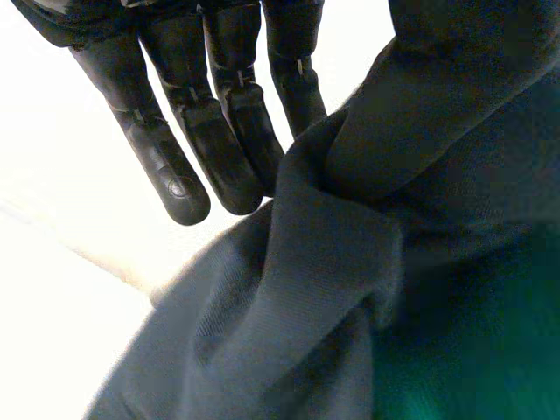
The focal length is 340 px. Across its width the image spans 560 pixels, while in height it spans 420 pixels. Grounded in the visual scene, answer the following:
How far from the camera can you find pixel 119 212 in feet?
1.470

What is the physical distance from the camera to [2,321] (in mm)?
293

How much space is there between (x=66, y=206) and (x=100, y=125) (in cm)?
11.2

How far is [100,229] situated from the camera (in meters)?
0.446

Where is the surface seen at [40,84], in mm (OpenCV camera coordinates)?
(-295, -158, 418)

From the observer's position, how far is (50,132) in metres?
0.425

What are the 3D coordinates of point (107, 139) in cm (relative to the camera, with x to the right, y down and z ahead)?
(-22.3, -9.4, 43.8)

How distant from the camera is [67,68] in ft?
1.386

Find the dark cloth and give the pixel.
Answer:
[332, 289]

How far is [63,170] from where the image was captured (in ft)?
1.416

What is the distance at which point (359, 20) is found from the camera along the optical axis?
19.05 inches

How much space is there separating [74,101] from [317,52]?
1.063 feet

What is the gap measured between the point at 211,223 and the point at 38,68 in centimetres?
28.3

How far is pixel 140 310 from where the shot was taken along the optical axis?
1.358 feet

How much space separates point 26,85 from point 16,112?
3.6cm
